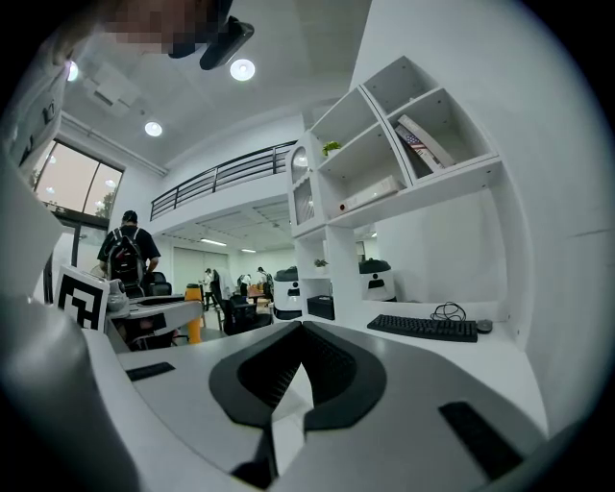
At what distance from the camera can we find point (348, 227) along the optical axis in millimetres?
761

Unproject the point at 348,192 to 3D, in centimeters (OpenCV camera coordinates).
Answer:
(25.4, -34.3, 82.6)

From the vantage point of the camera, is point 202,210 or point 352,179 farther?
point 202,210

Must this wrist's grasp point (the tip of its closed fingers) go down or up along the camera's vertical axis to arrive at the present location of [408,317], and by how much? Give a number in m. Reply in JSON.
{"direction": "down", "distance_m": 0.250}

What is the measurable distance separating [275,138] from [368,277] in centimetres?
343.0

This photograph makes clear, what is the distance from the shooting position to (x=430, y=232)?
834 mm

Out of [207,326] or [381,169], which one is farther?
[207,326]

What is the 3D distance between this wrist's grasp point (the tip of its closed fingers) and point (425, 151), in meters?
0.583

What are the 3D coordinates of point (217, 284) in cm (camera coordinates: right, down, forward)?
(-102.3, 40.9, 151.0)

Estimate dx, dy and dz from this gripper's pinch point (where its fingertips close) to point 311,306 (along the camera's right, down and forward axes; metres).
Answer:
(0.040, 0.277, 0.711)

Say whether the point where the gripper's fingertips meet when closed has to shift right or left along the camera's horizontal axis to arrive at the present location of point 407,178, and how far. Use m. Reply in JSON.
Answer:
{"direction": "right", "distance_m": 0.331}

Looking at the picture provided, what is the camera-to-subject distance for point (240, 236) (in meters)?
4.383

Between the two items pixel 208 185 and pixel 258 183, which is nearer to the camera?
pixel 258 183

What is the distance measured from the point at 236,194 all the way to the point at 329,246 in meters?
2.564

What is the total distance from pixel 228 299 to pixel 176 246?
4299 mm

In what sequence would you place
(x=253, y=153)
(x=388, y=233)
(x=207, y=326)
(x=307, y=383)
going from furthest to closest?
(x=253, y=153), (x=207, y=326), (x=388, y=233), (x=307, y=383)

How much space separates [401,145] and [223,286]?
1905 mm

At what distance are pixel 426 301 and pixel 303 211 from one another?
115.0 centimetres

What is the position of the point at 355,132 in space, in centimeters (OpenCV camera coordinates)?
(31.0, -74.7, 75.3)

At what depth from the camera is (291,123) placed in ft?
9.470

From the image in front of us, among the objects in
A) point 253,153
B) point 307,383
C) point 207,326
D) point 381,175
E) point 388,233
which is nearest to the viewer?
point 307,383

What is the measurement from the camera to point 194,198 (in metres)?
2.877

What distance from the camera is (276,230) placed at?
4.104 m

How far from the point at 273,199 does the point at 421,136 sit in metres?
2.475

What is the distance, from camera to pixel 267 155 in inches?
105.42

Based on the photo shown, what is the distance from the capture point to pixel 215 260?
15.257 ft

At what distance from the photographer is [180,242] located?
3.992 metres
